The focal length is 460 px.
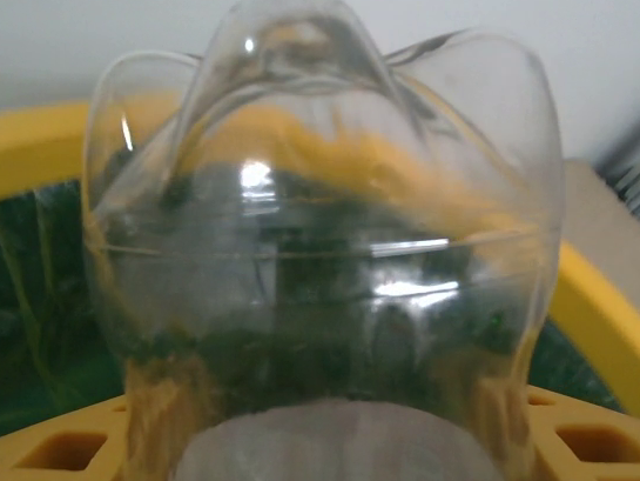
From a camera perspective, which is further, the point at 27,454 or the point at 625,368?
the point at 625,368

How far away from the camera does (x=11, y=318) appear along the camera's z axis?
0.504ft

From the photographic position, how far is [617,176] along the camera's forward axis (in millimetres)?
748

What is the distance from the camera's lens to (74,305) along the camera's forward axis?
16.9cm

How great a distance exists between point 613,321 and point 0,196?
0.186m

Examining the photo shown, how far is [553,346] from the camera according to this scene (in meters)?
0.152

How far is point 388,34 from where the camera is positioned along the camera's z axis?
404mm

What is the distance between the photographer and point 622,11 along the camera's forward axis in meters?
0.482

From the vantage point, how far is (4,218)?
0.442 feet

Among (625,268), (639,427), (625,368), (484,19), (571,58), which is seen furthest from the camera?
(625,268)

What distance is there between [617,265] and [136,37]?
62.2 centimetres

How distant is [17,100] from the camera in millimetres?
344

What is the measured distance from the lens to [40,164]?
0.133 meters

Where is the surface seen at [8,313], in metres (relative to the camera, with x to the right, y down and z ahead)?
(-0.103, 0.024, 0.152)

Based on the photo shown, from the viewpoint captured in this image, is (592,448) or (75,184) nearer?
(592,448)

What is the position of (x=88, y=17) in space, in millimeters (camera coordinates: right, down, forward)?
(-159, -153, 311)

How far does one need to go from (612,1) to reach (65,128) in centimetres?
54.9

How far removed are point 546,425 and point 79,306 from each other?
161mm

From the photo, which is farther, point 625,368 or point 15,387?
point 15,387

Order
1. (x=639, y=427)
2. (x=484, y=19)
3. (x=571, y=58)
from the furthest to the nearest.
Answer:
(x=571, y=58) > (x=484, y=19) > (x=639, y=427)

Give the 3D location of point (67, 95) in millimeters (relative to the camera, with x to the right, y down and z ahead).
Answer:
(-196, -112, 354)

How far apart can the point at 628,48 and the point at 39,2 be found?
615mm
